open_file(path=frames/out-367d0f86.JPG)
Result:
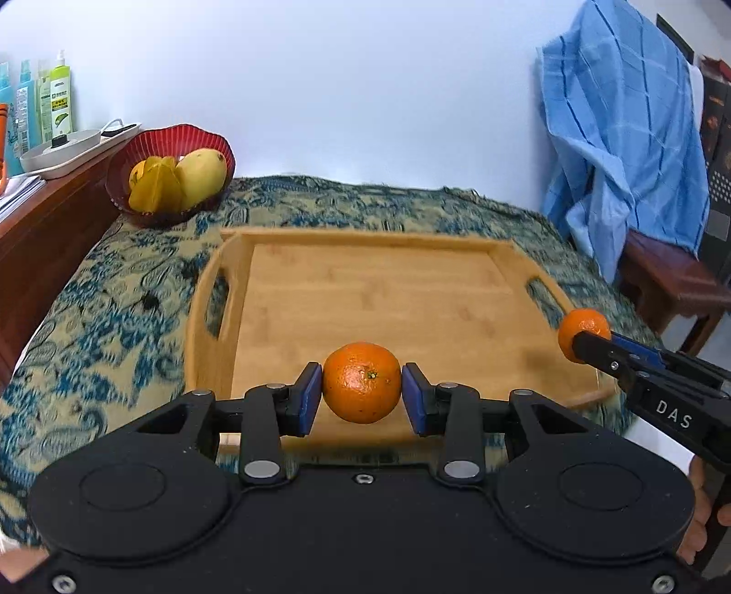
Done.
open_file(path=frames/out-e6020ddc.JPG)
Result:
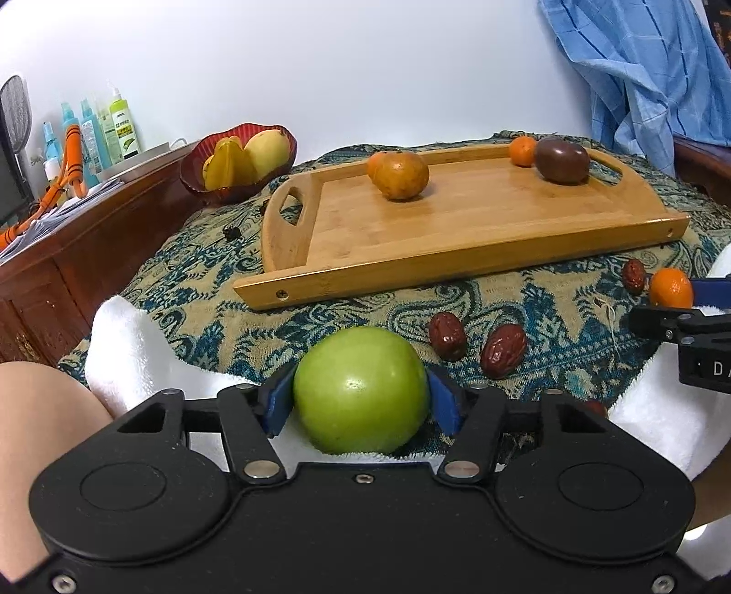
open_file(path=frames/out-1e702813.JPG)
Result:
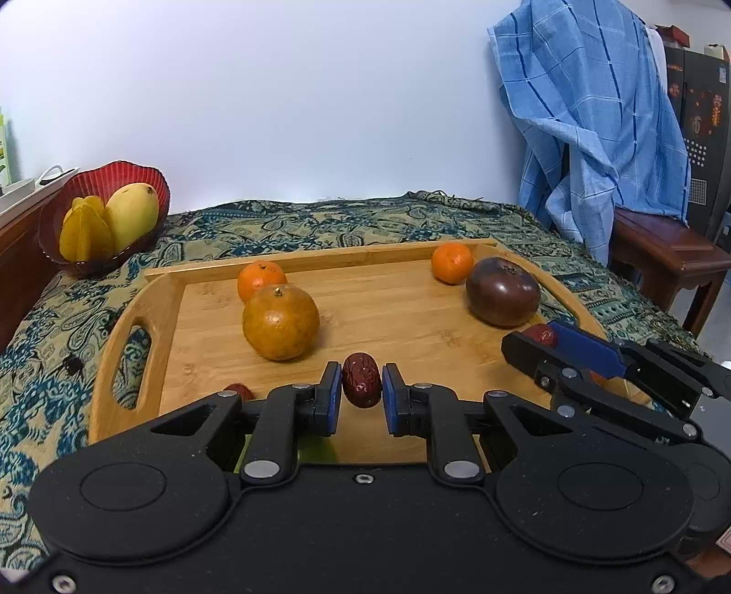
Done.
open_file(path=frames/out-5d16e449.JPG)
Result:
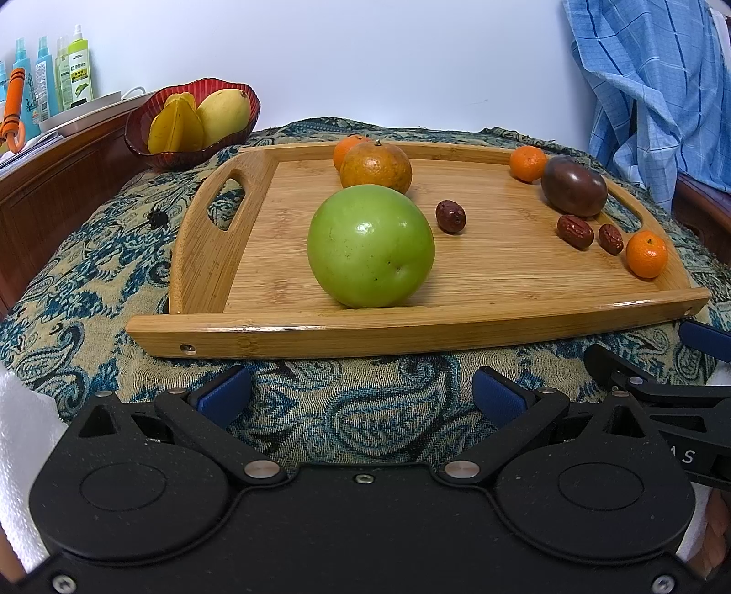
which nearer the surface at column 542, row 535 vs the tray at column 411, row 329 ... the surface at column 542, row 535
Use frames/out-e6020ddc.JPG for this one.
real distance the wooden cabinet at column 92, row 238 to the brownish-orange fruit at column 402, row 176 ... 40 centimeters
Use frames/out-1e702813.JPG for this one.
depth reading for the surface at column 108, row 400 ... 15 centimeters
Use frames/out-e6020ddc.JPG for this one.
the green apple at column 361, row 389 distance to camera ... 11 centimeters
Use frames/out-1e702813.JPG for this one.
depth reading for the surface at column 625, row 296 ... 35 centimeters
